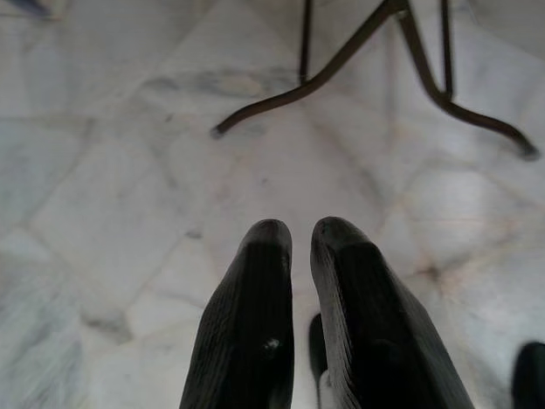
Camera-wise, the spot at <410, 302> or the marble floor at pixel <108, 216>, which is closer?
spot at <410, 302>
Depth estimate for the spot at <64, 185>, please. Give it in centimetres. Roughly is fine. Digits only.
84
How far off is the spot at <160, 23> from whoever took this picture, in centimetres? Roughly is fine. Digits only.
91
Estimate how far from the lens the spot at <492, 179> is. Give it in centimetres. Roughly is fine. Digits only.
70
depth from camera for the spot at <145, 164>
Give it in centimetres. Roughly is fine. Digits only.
82
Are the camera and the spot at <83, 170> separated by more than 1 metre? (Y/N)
N
